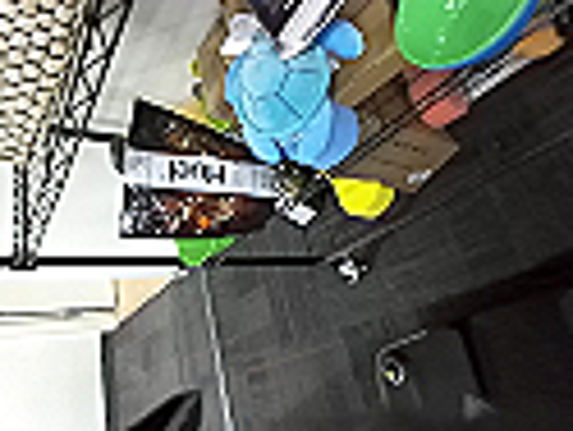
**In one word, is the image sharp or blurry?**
Blurry

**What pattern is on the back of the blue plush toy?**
It has a turtle-shell pattern of patches divided by lines.

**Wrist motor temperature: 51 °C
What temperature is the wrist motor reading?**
51 °C

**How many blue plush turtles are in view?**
Just one.

**please estimate depth for the dark carpet floor at [465, 231]
In millimeters, please.**
It's roughly 1109 millimeters from the lens.

